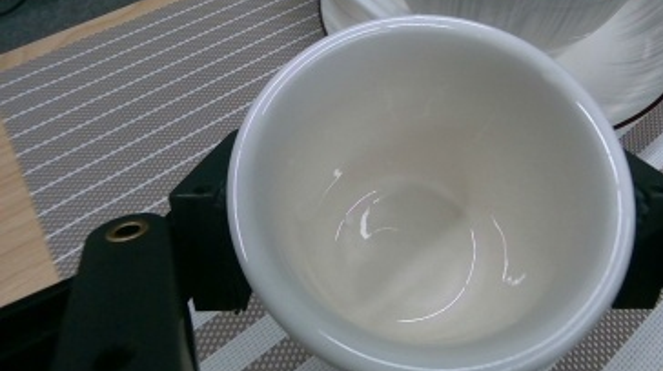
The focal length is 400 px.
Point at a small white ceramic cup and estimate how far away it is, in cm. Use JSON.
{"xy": [432, 213], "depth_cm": 10.7}
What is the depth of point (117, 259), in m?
0.065
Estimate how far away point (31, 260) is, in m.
0.159
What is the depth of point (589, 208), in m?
0.078
